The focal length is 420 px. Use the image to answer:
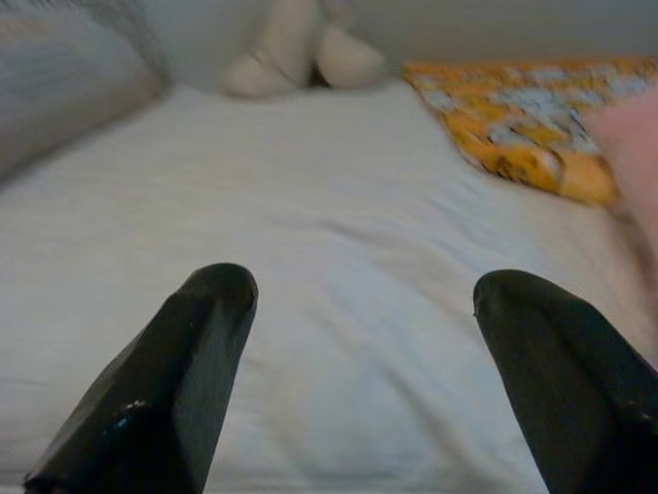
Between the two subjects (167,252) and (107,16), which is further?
(107,16)

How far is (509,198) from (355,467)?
443mm

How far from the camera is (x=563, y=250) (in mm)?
475

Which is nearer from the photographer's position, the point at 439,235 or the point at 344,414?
the point at 344,414

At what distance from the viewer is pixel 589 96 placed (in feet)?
3.173

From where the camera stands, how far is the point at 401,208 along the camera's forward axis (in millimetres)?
570

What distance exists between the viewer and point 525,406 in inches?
3.18

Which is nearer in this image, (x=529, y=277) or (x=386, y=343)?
(x=529, y=277)

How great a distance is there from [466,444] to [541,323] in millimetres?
257

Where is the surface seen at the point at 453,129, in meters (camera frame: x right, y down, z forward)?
(0.242, -0.234, 0.836)

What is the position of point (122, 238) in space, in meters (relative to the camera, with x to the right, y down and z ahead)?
(-0.263, -0.010, 0.522)

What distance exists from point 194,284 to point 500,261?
42.5 cm

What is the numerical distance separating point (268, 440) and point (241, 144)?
0.663 metres

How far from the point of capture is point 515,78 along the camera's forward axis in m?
1.158

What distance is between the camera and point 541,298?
0.080 m

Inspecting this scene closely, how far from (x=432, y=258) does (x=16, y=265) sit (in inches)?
18.61

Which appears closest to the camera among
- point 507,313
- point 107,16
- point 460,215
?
point 507,313

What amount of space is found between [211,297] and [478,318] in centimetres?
6.6

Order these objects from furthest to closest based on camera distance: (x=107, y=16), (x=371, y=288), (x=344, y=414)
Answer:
(x=107, y=16) > (x=371, y=288) > (x=344, y=414)

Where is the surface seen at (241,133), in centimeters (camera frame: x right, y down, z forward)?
(-19.4, -24.0, 88.9)

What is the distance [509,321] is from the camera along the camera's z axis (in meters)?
0.088

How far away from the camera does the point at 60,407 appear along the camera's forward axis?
32.5 centimetres

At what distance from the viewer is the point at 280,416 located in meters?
0.310
